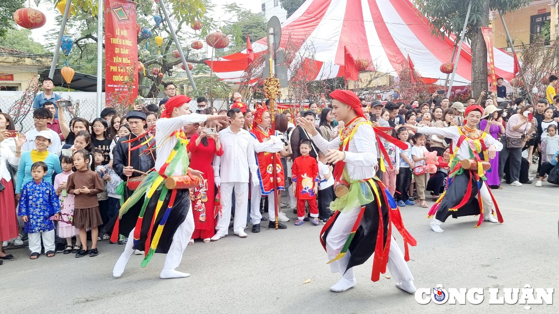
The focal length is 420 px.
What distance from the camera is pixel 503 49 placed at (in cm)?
2264

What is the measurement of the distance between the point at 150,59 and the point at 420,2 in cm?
1033

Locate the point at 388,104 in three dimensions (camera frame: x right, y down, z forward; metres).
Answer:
(2.15, -1.04, 8.29)

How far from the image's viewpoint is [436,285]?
12.6 ft

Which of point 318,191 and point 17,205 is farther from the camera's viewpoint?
point 318,191

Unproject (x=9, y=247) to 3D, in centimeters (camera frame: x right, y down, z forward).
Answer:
(-359, 121, 560)

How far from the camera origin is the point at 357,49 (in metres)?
15.4

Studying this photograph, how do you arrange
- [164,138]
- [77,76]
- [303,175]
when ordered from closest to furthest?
[164,138]
[303,175]
[77,76]

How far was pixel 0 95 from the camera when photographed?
32.2ft

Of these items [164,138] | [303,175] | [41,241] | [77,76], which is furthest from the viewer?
[77,76]

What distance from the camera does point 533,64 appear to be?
13.7m

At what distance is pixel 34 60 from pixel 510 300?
15829 millimetres

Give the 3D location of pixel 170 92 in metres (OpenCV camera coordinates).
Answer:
(-1.96, -1.16, 7.56)

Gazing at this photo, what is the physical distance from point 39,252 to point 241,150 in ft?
9.36

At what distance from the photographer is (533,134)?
382 inches

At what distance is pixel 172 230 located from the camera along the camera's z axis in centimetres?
423

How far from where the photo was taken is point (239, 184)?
5.96 m

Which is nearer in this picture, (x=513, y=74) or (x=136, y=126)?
(x=136, y=126)

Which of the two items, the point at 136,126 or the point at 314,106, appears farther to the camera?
the point at 314,106

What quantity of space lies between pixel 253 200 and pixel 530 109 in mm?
6737

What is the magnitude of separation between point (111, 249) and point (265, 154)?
2.51 metres

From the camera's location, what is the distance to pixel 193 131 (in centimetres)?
586

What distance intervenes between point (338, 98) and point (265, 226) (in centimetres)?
329
